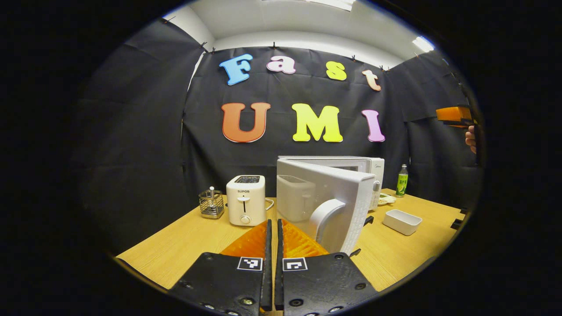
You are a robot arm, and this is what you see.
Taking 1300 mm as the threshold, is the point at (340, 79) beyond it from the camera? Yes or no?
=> No.
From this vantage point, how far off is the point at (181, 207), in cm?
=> Around 69.5 cm.
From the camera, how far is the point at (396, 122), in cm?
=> Around 87.1 cm.
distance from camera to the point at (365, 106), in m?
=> Around 0.874 m.
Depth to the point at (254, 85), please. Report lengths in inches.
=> Around 32.6 in.
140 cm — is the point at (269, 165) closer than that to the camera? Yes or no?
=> Yes.
